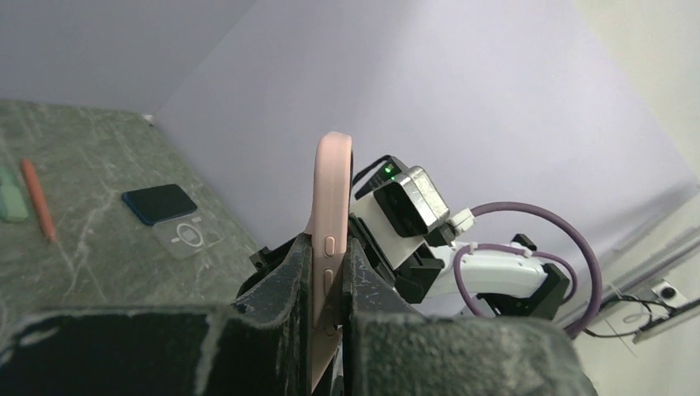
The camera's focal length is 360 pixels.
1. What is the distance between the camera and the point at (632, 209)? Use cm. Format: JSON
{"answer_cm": 78}
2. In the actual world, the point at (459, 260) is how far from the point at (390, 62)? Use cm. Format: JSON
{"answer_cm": 54}
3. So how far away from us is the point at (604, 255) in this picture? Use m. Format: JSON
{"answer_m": 0.80}
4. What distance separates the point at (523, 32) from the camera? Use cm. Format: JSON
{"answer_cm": 75}
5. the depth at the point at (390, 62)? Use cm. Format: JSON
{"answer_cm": 79}
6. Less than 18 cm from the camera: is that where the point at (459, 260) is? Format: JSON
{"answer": false}
